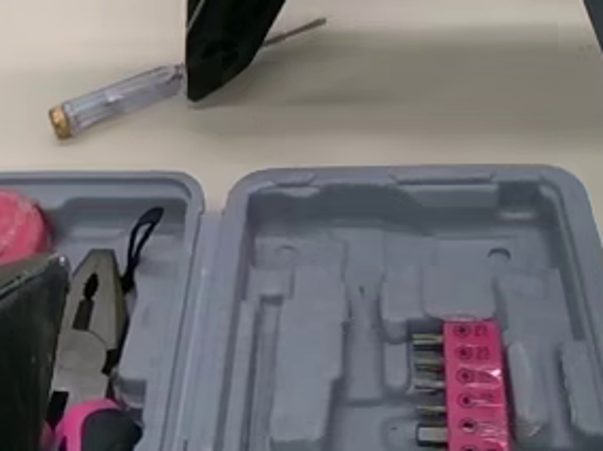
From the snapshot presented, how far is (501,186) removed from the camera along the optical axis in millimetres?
281

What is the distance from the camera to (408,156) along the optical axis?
0.317m

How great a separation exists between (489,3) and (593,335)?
0.194 metres

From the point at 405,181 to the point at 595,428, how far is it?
0.099 meters

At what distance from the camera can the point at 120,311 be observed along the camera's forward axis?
0.263 m

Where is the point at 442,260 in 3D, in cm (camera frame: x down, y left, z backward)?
(1.1, -4.5, -27.3)

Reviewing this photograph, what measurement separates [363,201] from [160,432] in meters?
0.104

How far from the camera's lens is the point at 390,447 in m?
0.231

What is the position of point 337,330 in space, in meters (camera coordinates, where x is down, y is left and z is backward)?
(0.031, -0.011, -0.249)

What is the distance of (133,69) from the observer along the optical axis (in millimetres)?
368

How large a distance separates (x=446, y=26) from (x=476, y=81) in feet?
0.133

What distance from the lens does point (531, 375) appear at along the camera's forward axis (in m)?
0.236

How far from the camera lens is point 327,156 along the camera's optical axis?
32.0 centimetres

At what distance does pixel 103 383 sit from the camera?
244mm

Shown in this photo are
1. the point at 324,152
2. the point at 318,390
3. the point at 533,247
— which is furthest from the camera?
the point at 324,152

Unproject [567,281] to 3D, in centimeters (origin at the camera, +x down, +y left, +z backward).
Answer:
(1.7, -8.2, -26.1)

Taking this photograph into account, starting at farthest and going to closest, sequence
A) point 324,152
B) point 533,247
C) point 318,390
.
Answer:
point 324,152 → point 533,247 → point 318,390

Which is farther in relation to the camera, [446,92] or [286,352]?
[446,92]

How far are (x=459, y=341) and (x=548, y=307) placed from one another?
0.111ft

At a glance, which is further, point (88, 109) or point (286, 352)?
point (88, 109)

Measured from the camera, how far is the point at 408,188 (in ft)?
0.926

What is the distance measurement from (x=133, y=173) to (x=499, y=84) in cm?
15.3

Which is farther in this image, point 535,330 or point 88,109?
point 88,109
